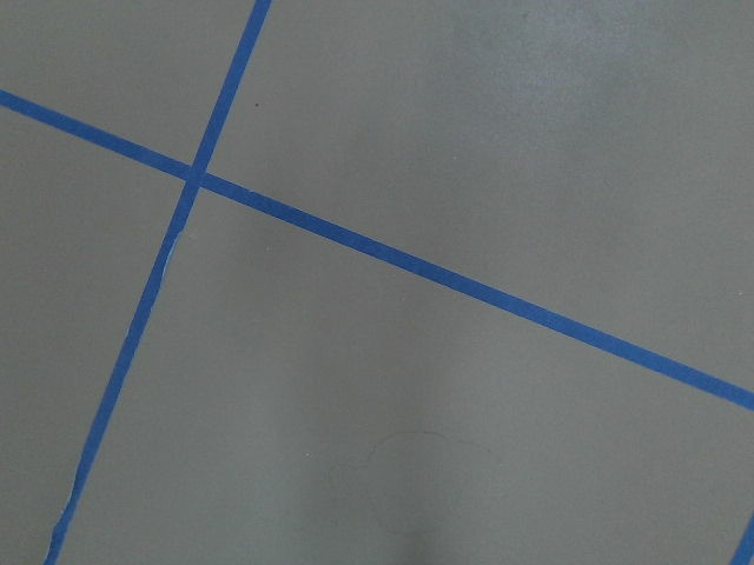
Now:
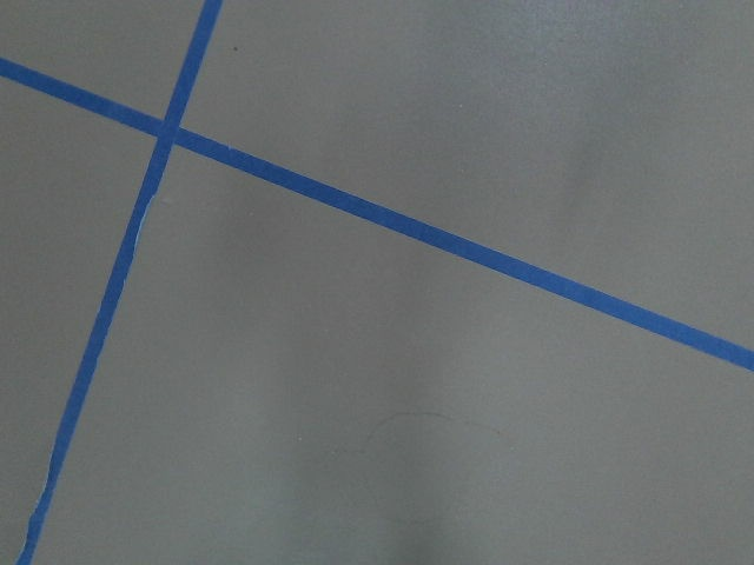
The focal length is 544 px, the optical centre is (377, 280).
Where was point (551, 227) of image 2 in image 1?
[535, 265]
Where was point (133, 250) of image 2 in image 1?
[160, 280]
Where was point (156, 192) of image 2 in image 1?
[182, 229]
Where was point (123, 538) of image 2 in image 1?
[140, 547]
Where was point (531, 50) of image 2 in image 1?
[516, 110]
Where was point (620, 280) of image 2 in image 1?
[596, 312]
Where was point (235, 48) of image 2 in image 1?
[257, 105]
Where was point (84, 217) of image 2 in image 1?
[117, 250]
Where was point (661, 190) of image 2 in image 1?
[631, 233]
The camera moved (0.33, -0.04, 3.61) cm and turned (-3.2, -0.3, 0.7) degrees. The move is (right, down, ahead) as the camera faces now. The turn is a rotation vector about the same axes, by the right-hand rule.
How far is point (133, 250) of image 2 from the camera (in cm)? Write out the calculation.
Match in image 1: (160, 280)
Lens distortion: small
Without the rotation = (160, 280) rotated by (3.2, 0.3, -0.7) degrees = (163, 252)
Shift in x = 163 − 133 = 30 px
Pixels from centre = 163 − 377 = -214 px
Depth = (focal length × move right − pixels from centre × move ahead) / shift = (544 × 0.33 − (-214) × 3.61) / 30 = (179.52 − (-772.54)) / 30 = 952.06 / 30 = 31.7 cm
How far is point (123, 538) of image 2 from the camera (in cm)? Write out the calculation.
Match in image 1: (140, 547)
Lens distortion: small
Without the rotation = (140, 547) rotated by (3.2, 0.3, -0.7) degrees = (152, 512)
Shift in x = 152 − 123 = 29 px
Pixels from centre = 152 − 377 = -225 px
Depth = (focal length × move right − pixels from centre × move ahead) / shift = (544 × 0.33 − (-225) × 3.61) / 29 = (179.52 − (-812.25)) / 29 = 991.77 / 29 = 34.2 cm
